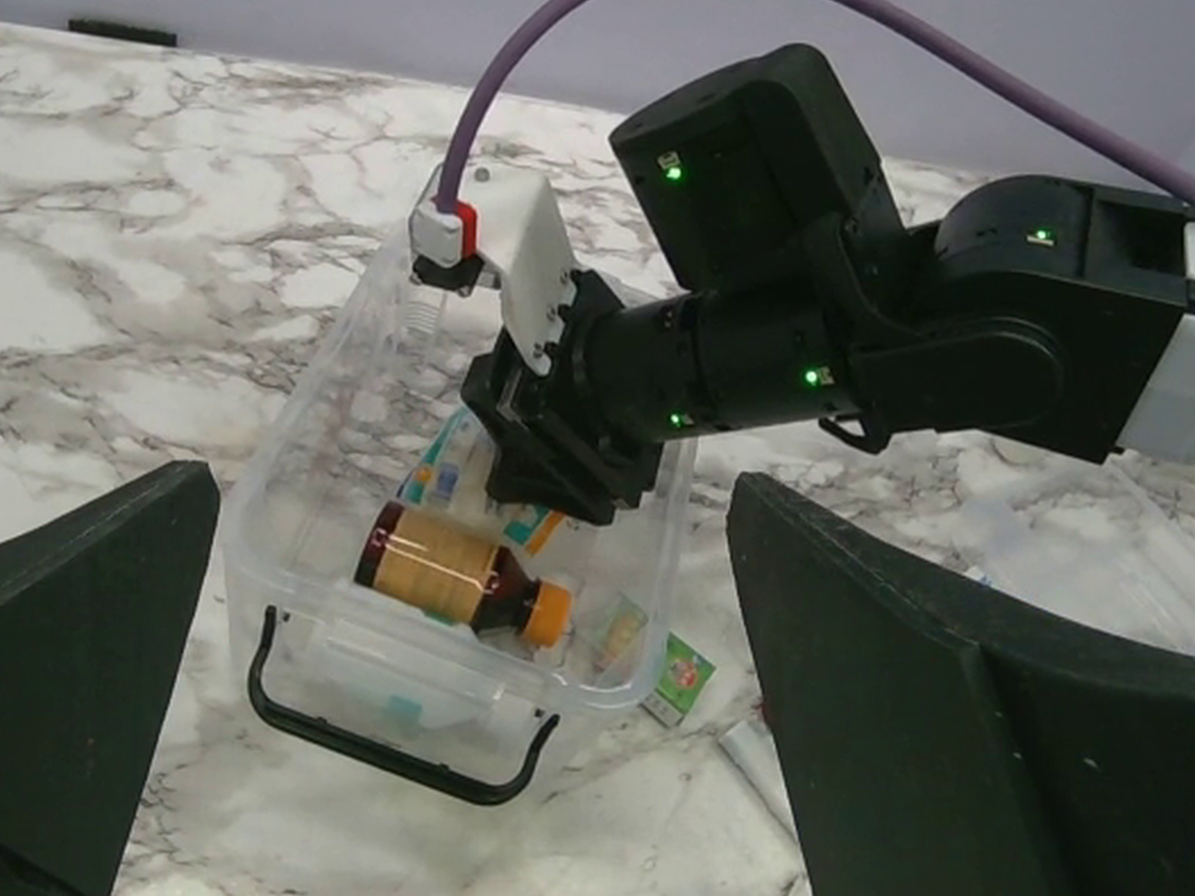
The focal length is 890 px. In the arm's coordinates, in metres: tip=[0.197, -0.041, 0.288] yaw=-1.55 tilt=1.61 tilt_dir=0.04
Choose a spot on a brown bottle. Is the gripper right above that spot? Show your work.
Brown bottle: at (420, 559)
Where the gripper would land: (314, 890)
Gap right in the image ≈ 0.026 m
Gap up in the image ≈ 0.128 m
Image right, in the arm's axes = (cos(yaw), sin(yaw)) = (cos(-1.55), sin(-1.55)) = (0.021, -1.000)
Image up, in the arm's axes = (-sin(yaw), cos(yaw)) = (1.000, 0.021)
Move = gap right × image right + gap up × image up = 0.026 × (0.021, -1.000) + 0.128 × (1.000, 0.021) = (0.129, -0.023) m
New position = tip + move = (0.197, -0.041) + (0.129, -0.023) = (0.326, -0.064) m
Length of the move = √(0.129² + (-0.023)²) = 0.131 m
Lined up (within 0.02 m)? 0.131 ≥ 0.02, so no
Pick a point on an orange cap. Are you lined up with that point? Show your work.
Orange cap: at (552, 599)
Where the gripper would land: (314, 890)
Gap right in the image ≈ 0.090 m
Gap up in the image ≈ 0.119 m
Image right, in the arm's axes = (cos(yaw), sin(yaw)) = (cos(-1.55), sin(-1.55)) = (0.021, -1.000)
Image up, in the arm's axes = (-sin(yaw), cos(yaw)) = (1.000, 0.021)
Move = gap right × image right + gap up × image up = 0.090 × (0.021, -1.000) + 0.119 × (1.000, 0.021) = (0.121, -0.088) m
New position = tip + move = (0.197, -0.041) + (0.121, -0.088) = (0.318, -0.129) m
Length of the move = √(0.121² + (-0.088)²) = 0.150 m
Lined up (within 0.02 m)? 0.150 ≥ 0.02, so no
